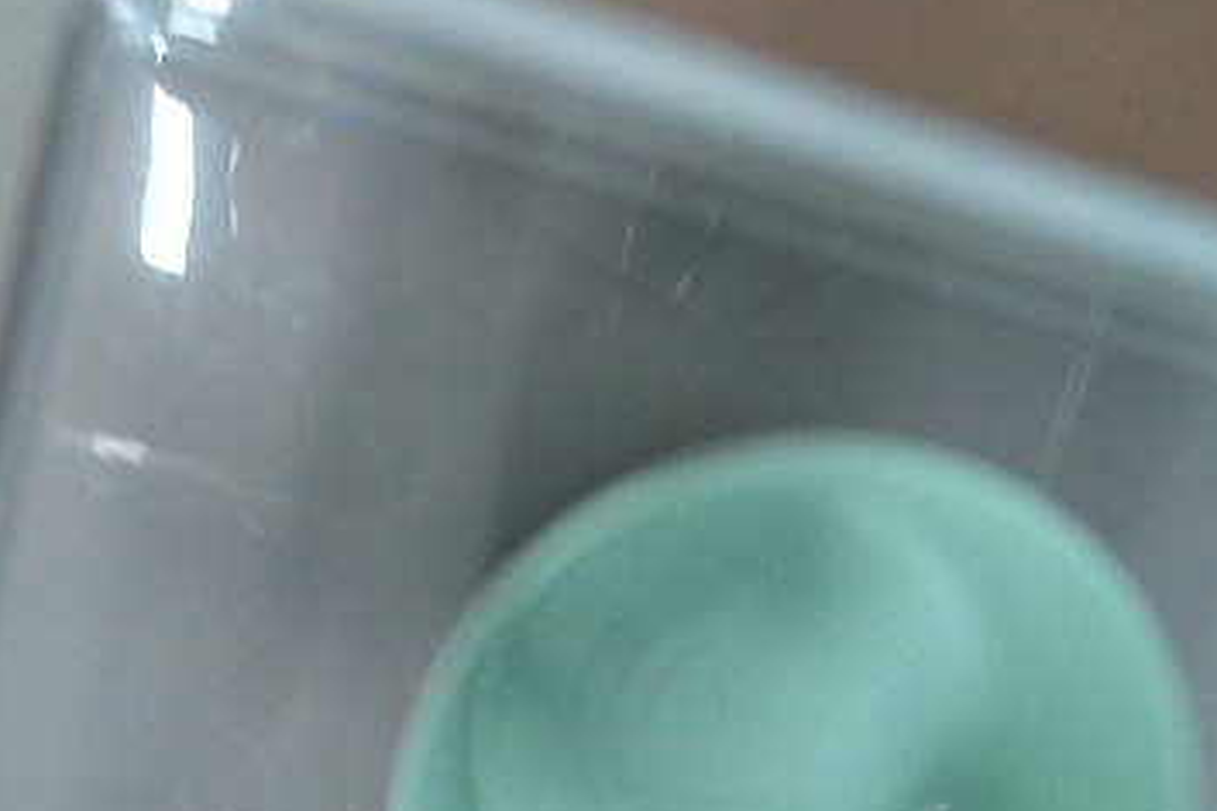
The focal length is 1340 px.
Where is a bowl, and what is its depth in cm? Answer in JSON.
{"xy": [795, 754], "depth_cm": 23.8}
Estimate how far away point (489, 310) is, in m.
0.215
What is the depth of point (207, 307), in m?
0.212
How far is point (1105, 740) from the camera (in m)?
0.221
